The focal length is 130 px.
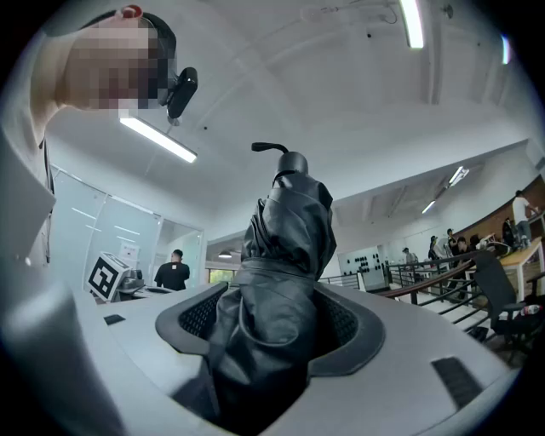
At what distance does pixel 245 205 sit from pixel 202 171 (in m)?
1.572

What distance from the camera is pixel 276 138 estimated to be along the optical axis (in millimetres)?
2377

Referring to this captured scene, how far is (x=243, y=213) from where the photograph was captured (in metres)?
2.638

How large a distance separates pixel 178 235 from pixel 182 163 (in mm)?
1653

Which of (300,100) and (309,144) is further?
(309,144)

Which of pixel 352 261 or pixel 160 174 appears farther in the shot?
pixel 352 261

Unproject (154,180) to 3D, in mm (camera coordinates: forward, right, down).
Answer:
(2127, -2516, -811)

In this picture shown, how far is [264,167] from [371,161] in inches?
84.02

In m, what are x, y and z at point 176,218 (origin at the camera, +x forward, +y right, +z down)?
(2.373, -2.031, 0.008)

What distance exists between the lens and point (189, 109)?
5.409 ft

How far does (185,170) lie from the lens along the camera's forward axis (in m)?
2.726

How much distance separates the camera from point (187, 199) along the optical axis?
8.939 ft

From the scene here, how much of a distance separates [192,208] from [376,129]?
4.181 metres

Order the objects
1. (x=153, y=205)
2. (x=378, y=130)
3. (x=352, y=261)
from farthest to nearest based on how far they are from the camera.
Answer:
(x=352, y=261)
(x=153, y=205)
(x=378, y=130)

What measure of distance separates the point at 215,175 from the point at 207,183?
0.354 metres

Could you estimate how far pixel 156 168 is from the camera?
2232mm

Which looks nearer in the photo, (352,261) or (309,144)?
(309,144)

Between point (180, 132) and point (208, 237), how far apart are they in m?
2.417

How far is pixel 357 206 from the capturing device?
15.991 feet

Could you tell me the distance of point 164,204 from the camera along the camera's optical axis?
2.235 meters

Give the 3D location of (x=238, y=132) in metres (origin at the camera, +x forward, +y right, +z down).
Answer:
(2.214, -0.658, -1.677)

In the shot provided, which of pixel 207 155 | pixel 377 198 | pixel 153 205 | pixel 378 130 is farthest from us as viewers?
pixel 377 198

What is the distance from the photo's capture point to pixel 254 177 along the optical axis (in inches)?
114.51
